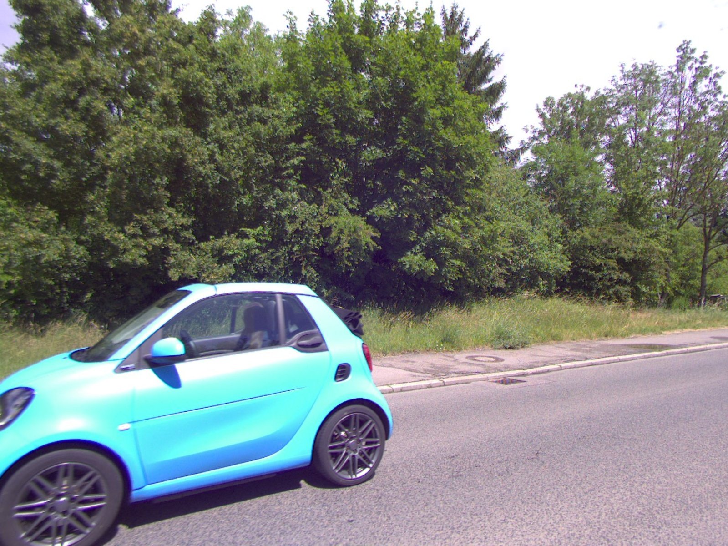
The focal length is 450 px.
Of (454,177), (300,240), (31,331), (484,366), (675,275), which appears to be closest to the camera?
(484,366)

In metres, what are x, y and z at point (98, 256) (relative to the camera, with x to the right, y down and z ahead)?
(-5.80, -0.35, 9.74)

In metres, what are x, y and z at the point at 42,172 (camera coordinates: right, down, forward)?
(-7.68, -2.31, 10.67)

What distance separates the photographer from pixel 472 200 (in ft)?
51.7

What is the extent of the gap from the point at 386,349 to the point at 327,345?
1.60 feet

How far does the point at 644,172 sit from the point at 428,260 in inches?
706

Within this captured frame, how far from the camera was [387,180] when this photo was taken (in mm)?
13384

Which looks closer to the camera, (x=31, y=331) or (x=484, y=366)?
(x=484, y=366)

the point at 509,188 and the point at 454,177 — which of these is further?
the point at 509,188

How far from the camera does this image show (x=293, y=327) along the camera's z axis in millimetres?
3321

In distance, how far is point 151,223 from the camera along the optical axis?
9371 mm

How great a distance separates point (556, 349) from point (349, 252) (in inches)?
224

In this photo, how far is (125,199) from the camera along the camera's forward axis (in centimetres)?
892

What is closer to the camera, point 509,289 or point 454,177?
point 454,177

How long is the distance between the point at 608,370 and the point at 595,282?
44.7 ft

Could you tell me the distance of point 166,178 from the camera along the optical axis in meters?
10.4

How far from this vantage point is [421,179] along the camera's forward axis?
13.9 metres

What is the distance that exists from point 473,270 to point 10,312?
1279cm

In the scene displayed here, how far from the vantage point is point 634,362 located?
357 inches

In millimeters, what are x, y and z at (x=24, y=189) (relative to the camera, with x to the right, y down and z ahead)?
(-8597, -2044, 11293)

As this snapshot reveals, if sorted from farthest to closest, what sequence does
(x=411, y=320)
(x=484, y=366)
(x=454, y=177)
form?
(x=454, y=177) → (x=484, y=366) → (x=411, y=320)

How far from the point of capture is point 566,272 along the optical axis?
2112 centimetres

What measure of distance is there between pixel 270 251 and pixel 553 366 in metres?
7.75
